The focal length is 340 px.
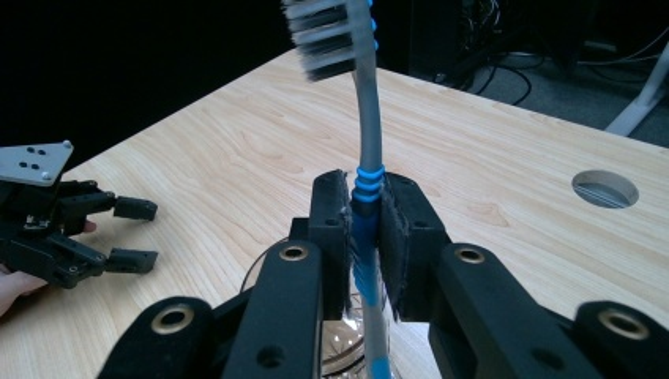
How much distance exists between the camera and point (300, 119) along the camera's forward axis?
1.577 feet

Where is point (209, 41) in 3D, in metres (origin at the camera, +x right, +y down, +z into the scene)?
(-0.246, -0.291, 0.674)

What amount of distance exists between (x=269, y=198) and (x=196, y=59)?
1.454 feet

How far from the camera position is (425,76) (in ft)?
5.414

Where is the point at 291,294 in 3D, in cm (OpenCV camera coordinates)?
(-0.8, 1.9, 6.1)

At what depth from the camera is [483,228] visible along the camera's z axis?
0.995 ft

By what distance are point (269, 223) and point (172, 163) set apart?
0.641ft

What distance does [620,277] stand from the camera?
0.253 m

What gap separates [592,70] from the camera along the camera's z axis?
1.571 m

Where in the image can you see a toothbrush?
(363, 135)

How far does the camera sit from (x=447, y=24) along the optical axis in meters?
1.444

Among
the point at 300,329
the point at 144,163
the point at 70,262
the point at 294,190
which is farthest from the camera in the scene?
the point at 144,163

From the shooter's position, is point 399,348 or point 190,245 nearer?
point 399,348

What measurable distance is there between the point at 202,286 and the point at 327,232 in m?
0.272

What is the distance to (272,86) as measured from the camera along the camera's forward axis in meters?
0.565

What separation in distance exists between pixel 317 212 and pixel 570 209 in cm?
30.6

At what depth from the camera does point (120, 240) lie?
37.0 cm

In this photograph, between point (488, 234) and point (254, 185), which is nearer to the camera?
point (488, 234)
